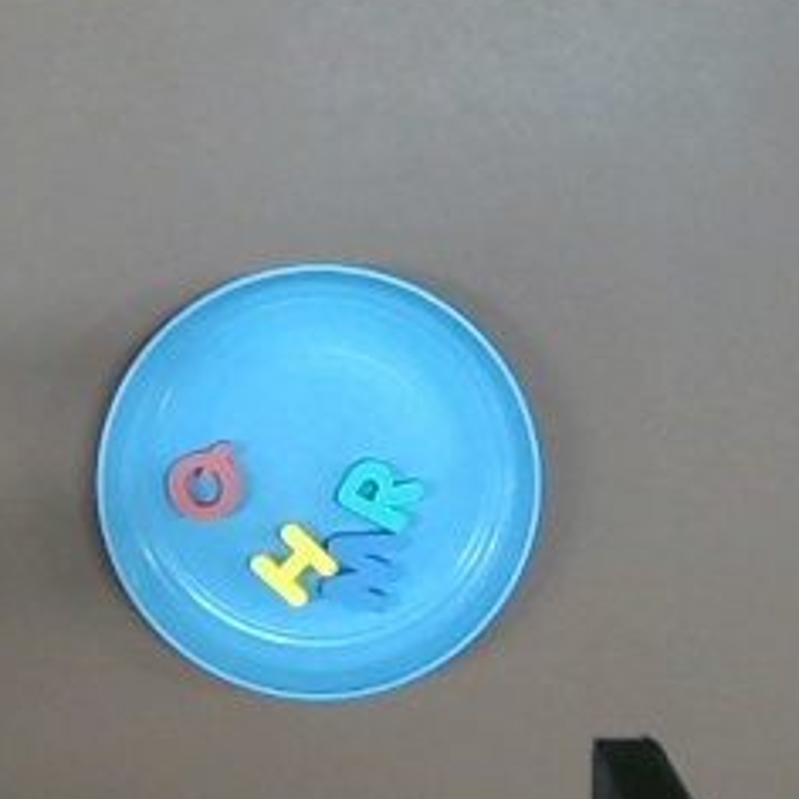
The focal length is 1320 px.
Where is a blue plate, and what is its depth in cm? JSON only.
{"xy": [323, 472], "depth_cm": 60.1}
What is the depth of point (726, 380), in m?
0.600
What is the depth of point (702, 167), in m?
0.591
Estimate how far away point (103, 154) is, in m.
0.593
